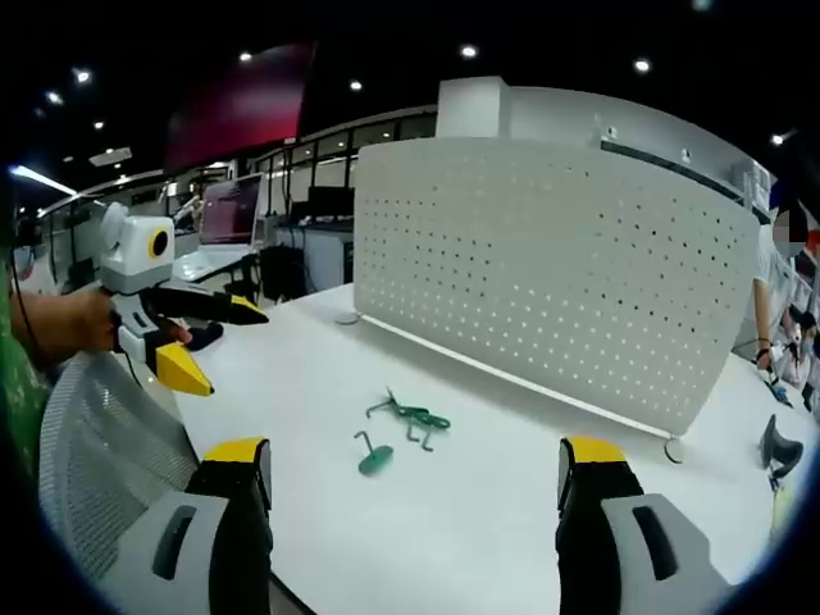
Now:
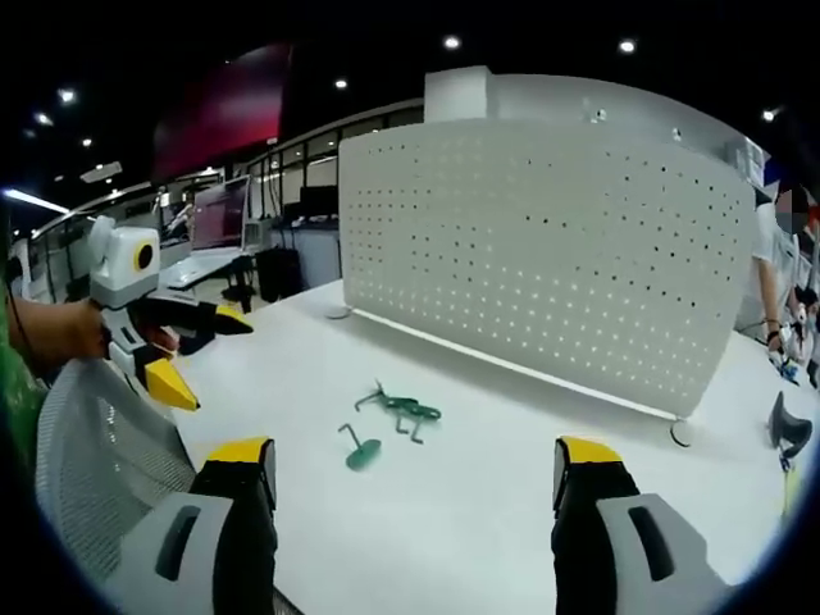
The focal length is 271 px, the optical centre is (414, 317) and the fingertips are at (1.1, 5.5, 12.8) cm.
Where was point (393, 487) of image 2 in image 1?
[404, 493]
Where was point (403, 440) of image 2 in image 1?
[414, 448]
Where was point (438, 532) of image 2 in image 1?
[447, 537]
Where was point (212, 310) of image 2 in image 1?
[227, 300]
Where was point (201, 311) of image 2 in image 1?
[217, 301]
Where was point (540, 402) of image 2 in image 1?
[543, 417]
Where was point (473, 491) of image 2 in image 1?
[480, 499]
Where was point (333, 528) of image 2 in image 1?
[345, 532]
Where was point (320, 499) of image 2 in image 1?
[333, 503]
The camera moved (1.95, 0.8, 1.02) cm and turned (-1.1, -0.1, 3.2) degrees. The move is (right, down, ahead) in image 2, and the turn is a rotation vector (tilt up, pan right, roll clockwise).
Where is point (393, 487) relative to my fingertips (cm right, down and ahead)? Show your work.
Match in image 1: (404, 493)
Lens distortion: too large to triangulate
Estimated depth ≈ 22.3 cm
Right of the camera ≈ -2.0 cm
Down from the camera ≈ 16.4 cm
From the fingertips = (right, down, depth) - fingertips = (-2.0, 16.4, 22.3) - (1.1, 5.5, 12.8) = (-3.1, 10.9, 9.5) cm
Is that point where the fingertips would close? no
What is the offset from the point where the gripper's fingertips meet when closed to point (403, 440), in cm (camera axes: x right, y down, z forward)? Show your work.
Match in image 1: (414, 448)
Lens distortion: small
With the camera's turn undone = (414, 448) rotated by (1.1, 0.1, -3.2) degrees = (422, 441)
Disparity in x = 422 - 403 = 19 px
Pixels from centre = 422 - 414 = 8 px
Depth = (focal length · move right - pixels from centre · move ahead) / disparity = (271 · 1.95 - 8 · 1.02) / 19 = (528.45 - 8.16) / 19 = 520.29 / 19 = 27.4 cm
Right of the camera ≈ -1.2 cm
Down from the camera ≈ 13.5 cm
From the fingertips = (right, down, depth) - fingertips = (-1.2, 13.5, 27.4) - (1.1, 5.5, 12.8) = (-2.3, 8.0, 14.6) cm
Is that point where the fingertips would close? no
